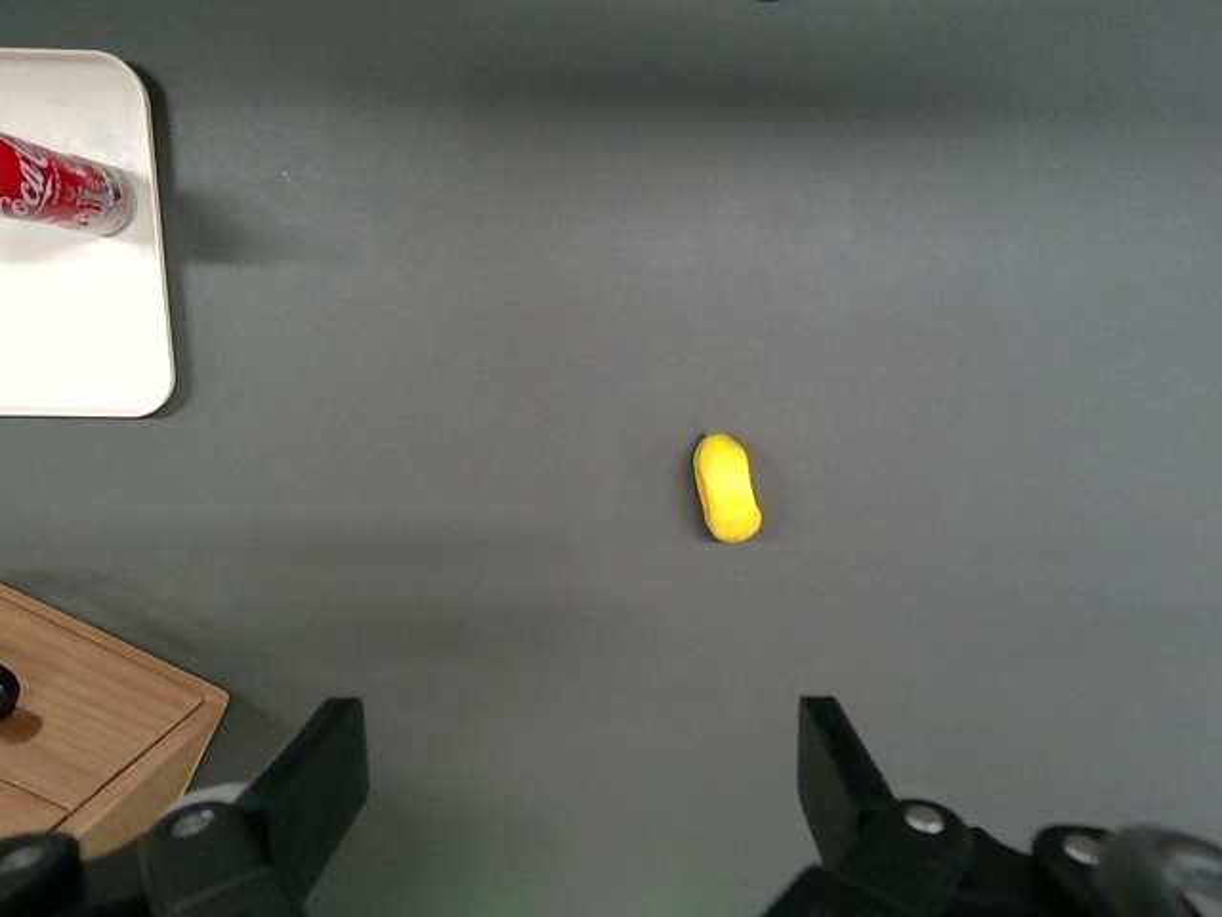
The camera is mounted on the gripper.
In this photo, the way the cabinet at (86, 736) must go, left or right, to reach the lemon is right.
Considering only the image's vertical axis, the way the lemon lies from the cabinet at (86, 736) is up.
